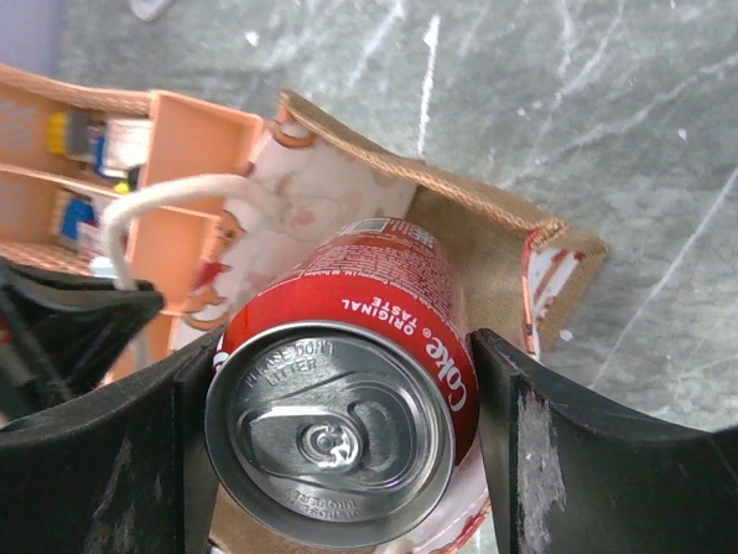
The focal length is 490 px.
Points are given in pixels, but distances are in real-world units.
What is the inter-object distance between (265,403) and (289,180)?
0.147 m

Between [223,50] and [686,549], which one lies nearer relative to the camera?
[686,549]

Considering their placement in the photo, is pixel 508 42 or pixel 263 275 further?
pixel 508 42

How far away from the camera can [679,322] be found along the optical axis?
266 millimetres

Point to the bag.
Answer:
(503, 231)

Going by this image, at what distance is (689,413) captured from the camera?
0.861 ft

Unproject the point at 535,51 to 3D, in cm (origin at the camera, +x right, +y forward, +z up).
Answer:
(10.7, 31.0, 14.5)

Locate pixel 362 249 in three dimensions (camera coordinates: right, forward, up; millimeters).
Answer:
(-2, 140, 8)

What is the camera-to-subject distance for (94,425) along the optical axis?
0.242 feet

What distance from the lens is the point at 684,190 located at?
0.267m

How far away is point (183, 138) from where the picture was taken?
0.387 meters

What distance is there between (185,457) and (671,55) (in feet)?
1.036

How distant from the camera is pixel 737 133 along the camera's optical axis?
0.255 m

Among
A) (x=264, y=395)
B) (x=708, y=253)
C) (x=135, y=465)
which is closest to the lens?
(x=135, y=465)

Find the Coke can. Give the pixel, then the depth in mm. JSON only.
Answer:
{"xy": [343, 393], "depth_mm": 109}

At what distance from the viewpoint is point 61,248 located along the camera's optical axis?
0.539 metres

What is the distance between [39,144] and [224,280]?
39.0 centimetres

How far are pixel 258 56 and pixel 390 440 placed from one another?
16.09 inches

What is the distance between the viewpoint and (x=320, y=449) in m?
0.111
